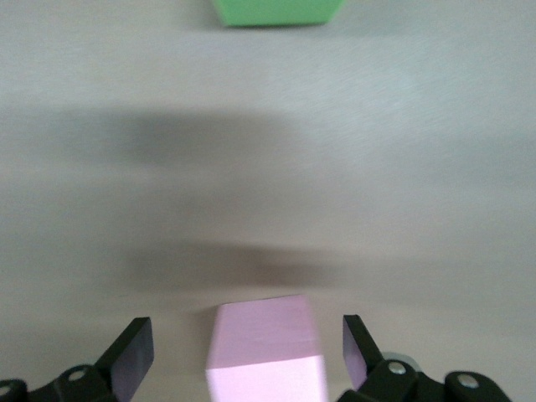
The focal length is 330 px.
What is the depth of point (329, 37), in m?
0.180
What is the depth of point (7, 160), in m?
0.203
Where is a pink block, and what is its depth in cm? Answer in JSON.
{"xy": [265, 356], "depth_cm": 15.9}
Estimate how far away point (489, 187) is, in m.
0.202
